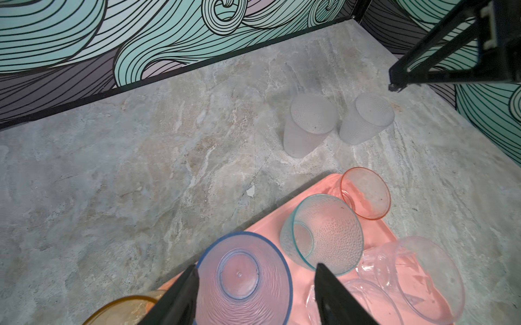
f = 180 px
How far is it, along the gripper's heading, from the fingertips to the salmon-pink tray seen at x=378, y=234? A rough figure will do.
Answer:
17 cm
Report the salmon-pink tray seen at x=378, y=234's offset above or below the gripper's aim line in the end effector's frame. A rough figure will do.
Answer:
down 16 cm
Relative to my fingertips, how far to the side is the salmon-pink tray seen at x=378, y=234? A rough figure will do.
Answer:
right 22 cm
